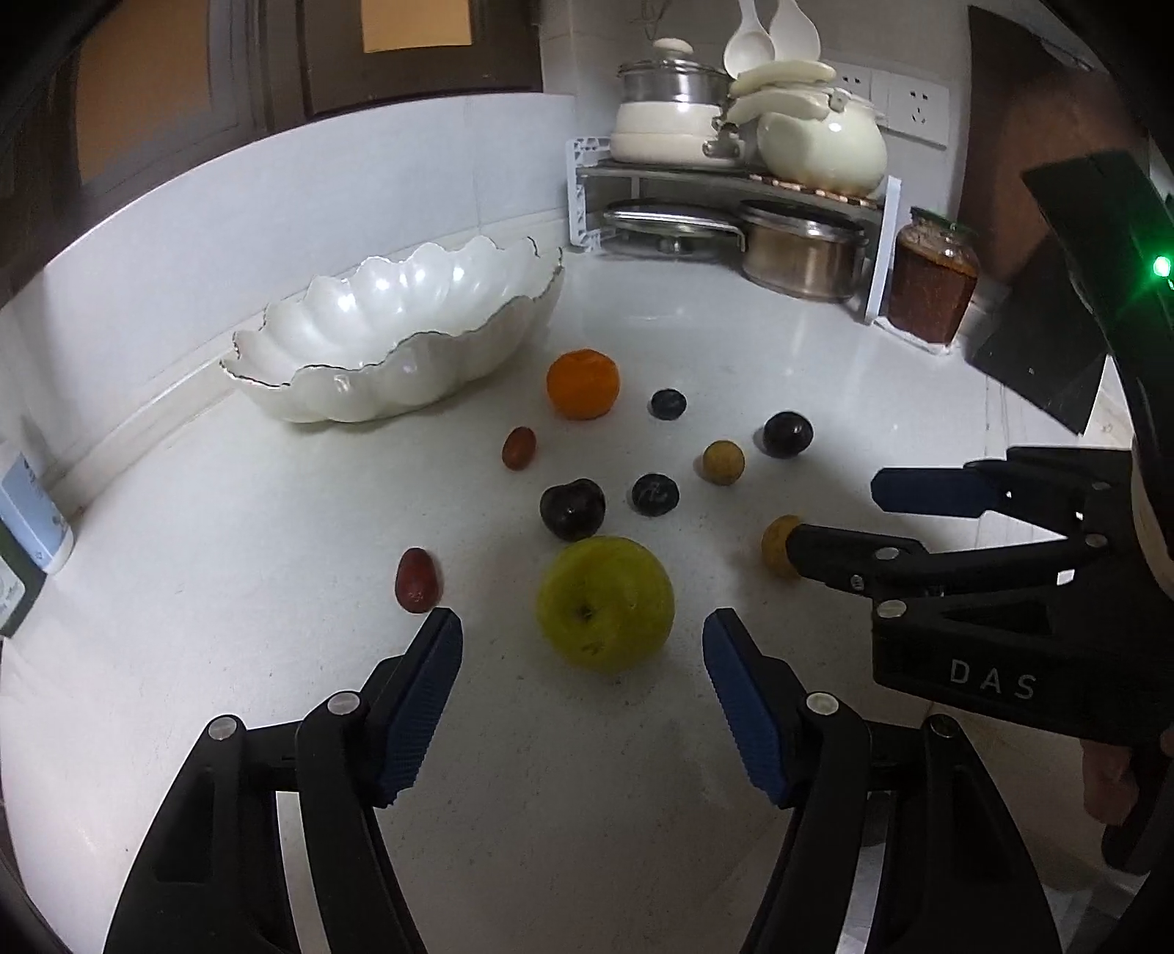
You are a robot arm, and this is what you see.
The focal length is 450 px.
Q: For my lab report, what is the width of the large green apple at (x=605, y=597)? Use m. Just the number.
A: 0.045
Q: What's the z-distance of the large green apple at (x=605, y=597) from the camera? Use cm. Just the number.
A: 13.8
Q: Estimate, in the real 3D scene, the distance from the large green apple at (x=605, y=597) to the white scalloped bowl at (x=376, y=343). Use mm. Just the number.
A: 359
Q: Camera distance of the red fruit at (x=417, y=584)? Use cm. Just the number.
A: 17.9
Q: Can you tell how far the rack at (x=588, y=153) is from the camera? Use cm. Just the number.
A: 46.6
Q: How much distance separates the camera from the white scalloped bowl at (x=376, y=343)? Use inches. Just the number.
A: 14.8
